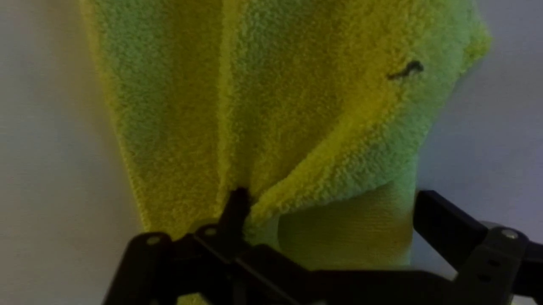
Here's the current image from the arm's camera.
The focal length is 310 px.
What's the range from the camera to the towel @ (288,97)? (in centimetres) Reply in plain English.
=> Close to 13.2 cm.
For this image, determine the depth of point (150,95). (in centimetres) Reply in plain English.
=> About 13.7 cm.
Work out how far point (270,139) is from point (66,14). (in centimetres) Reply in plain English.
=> Looks like 10.2 cm.
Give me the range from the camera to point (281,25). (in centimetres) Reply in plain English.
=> Roughly 12.1 cm from the viewpoint.
